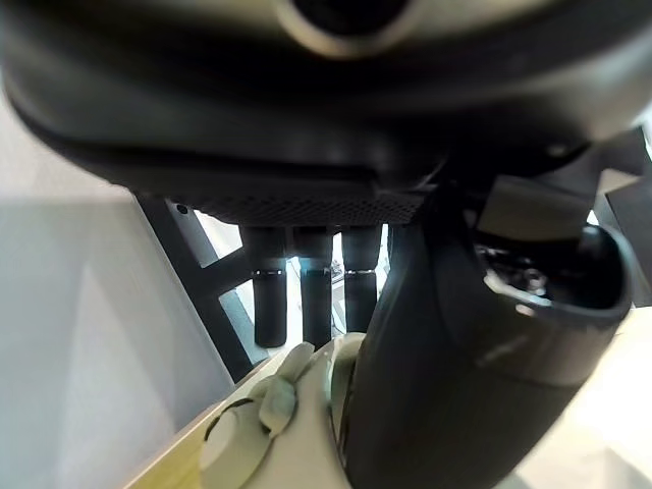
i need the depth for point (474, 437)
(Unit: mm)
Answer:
Approx. 61 millimeters.
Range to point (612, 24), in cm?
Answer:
Approx. 4.0 centimeters.
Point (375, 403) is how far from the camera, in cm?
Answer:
Approx. 7.2 centimeters.
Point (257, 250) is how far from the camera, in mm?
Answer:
Approx. 138 millimeters.
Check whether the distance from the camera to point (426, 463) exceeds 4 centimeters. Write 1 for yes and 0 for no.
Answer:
1
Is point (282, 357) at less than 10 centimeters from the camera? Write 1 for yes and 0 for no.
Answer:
0
